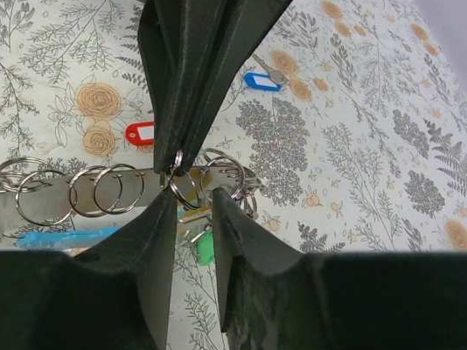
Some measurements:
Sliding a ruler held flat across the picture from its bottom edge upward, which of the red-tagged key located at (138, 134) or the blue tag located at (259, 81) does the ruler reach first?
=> the red-tagged key
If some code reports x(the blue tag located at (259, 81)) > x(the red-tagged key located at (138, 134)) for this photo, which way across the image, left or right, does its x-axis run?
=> right
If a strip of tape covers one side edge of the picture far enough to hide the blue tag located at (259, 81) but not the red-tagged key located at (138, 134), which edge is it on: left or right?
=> right
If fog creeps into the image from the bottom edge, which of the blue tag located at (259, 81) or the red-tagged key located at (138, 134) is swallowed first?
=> the red-tagged key
